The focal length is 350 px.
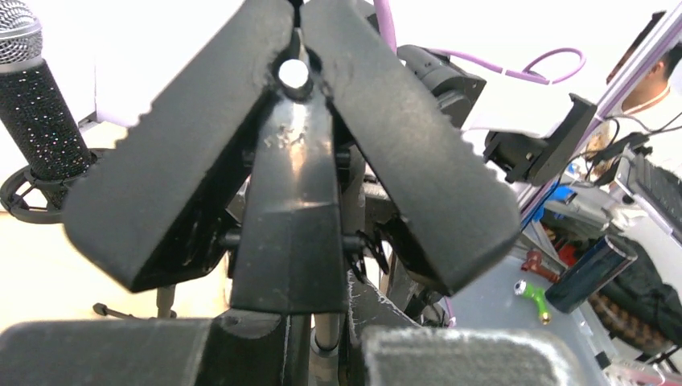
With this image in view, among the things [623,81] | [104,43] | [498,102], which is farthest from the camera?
[104,43]

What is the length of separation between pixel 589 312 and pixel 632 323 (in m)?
0.457

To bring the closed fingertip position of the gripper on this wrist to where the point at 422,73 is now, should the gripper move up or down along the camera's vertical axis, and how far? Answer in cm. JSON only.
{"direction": "up", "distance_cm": 12.3}

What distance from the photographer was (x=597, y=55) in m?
0.674

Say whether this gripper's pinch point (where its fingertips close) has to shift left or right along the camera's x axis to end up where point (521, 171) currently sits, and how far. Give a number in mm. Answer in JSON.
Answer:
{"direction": "right", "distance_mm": 236}

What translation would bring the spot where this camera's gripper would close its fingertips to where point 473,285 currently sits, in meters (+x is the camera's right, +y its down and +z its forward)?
(0.301, 0.183, 0.648)

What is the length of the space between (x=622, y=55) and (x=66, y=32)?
108.4 cm

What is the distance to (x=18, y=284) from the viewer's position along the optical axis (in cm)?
47.0

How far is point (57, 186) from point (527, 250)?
42.18 inches

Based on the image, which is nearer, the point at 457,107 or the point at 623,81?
the point at 457,107

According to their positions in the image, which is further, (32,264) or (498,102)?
(32,264)

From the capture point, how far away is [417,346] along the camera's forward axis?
3.2 cm

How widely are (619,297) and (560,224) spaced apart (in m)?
0.303

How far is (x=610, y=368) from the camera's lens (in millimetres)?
730

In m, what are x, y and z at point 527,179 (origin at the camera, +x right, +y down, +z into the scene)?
(0.235, -0.021, 0.445)

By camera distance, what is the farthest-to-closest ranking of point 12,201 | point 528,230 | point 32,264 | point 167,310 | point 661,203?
point 528,230
point 661,203
point 32,264
point 167,310
point 12,201

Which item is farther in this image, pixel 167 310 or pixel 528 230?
pixel 528 230

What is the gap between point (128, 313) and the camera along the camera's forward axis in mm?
491

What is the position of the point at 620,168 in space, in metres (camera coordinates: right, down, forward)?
(0.532, -0.053, 0.663)

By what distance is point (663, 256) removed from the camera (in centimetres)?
128.8

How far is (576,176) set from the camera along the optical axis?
806 millimetres

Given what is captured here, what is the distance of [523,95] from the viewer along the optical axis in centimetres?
35.5

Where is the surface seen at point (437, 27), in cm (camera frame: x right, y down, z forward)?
(17.7, -32.9, 67.1)

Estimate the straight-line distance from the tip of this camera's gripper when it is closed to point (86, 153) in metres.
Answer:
0.247

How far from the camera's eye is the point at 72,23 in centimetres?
66.9

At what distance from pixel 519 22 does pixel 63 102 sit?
0.723 m

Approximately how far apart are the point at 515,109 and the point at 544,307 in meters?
0.627
